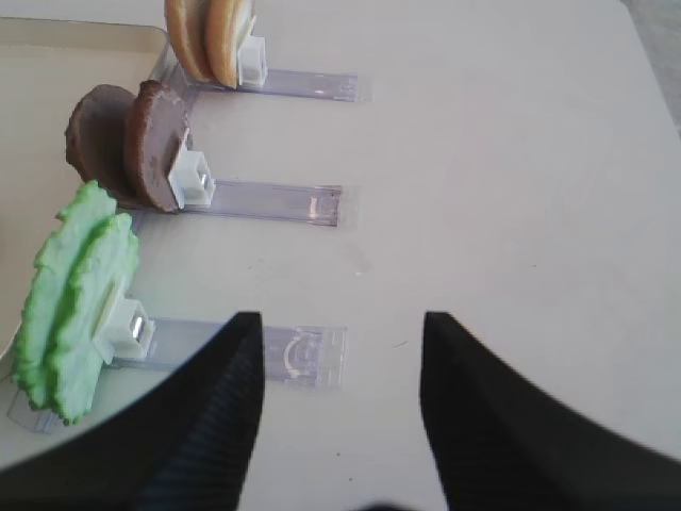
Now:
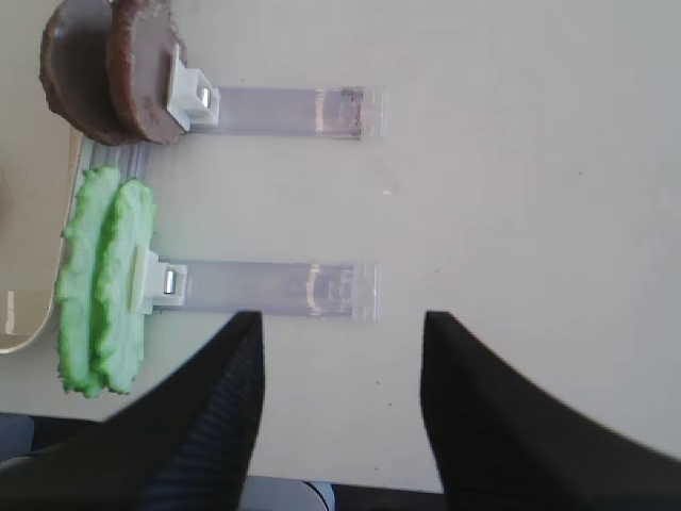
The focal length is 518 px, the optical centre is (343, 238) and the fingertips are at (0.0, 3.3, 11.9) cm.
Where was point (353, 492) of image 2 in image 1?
out of view
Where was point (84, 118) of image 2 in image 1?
[94, 169]
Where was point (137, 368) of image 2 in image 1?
[82, 414]
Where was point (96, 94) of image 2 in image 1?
[109, 156]
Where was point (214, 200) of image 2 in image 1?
[195, 269]
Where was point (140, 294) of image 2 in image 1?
[107, 321]
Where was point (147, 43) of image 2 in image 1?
[163, 118]
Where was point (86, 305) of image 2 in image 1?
[54, 296]
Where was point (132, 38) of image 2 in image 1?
[152, 106]
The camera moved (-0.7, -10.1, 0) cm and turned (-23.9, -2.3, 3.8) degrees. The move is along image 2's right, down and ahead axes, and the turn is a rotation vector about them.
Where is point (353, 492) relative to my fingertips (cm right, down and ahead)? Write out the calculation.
Match in image 1: out of view, so can't triangulate
Estimated depth ≈ 32.1 cm
Right of the camera = (x - centre x) × depth / focal length = (353 - 343) × 32.1 / 518 = 0.6 cm
Down from the camera = (y - centre y) × depth / focal length = (492 - 238) × 32.1 / 518 = 15.7 cm
Offset = (right, down, depth) - fingertips = (0.6, 15.7, 32.1) - (0.0, 3.3, 11.9) = (0.6, 12.4, 20.2) cm
Between the fingers? no
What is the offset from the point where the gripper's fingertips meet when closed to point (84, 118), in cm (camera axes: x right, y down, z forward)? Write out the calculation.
Match in image 1: (94, 169)
Lens distortion: small
Corrected for the turn = (94, 169) rotated by (23.9, 2.3, -3.8) degrees = (72, -55)
Disparity in y = -55 - 118 = -173 px
Pixels from centre = -55 - 238 = -293 px
Depth = (focal length × move down - pixels from centre × move ahead) / disparity = (518 × (-10.1) - (-293) × 0) / (-173) = (-5231.8 - 0) / (-173) = -5231.8 / (-173) = 30.2 cm
Right of the camera ≈ -14.9 cm
Down from the camera ≈ -6.9 cm
Offset = (right, down, depth) - fingertips = (-14.9, -6.9, 30.2) - (0.0, 3.3, 11.9) = (-14.9, -10.2, 18.3) cm
Between the fingers? no
